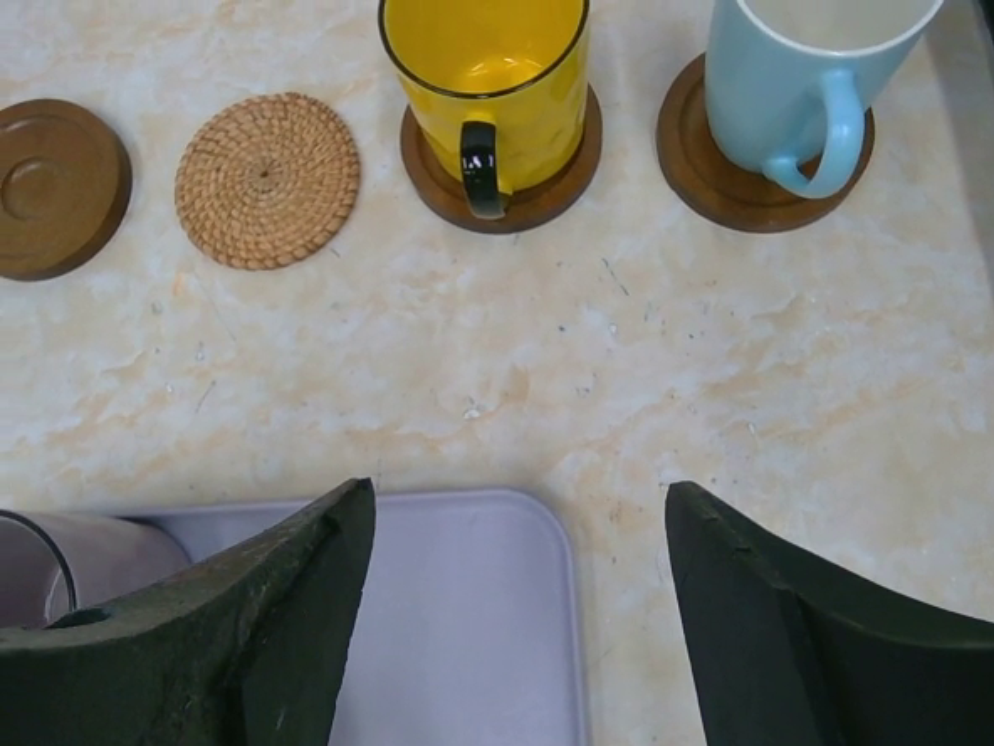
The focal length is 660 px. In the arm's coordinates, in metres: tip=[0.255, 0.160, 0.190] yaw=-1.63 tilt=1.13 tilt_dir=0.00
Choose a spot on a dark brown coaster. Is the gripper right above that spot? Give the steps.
Dark brown coaster: pixel (64, 163)
Going straight down, the gripper lands at: (567, 539)
Error right in the picture: about -0.287 m
Error up in the picture: about 0.210 m
Picture right, in the arm's axes = (cos(yaw), sin(yaw)) = (cos(-1.63), sin(-1.63)) = (-0.059, -0.998)
Picture up, in the arm's axes = (-sin(yaw), cos(yaw)) = (0.998, -0.059)
Move = error right * picture right + error up * picture up = -0.287 * (-0.059, -0.998) + 0.210 * (0.998, -0.059) = (0.227, 0.274) m
Goal = tip + move = (0.255, 0.160) + (0.227, 0.274) = (0.482, 0.434) m
Length of the move = sqrt(0.227^2 + 0.274^2) = 0.356 m
Lined up (within 0.02 m)? 0.356 >= 0.02, so no
